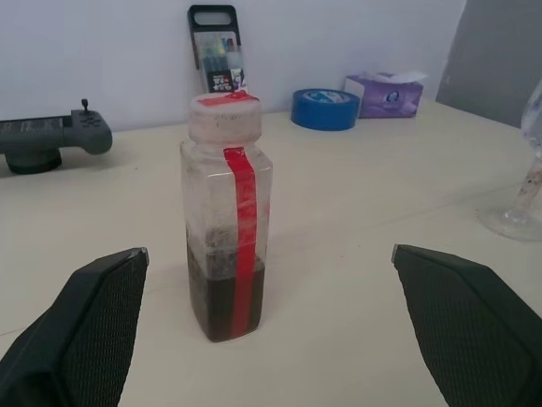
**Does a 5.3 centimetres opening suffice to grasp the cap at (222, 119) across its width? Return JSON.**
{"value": true}

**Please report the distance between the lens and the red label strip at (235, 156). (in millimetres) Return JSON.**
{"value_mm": 192}

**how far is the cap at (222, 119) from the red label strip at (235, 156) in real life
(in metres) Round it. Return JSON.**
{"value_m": 0.02}

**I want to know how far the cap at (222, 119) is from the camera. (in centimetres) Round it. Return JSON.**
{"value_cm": 18}

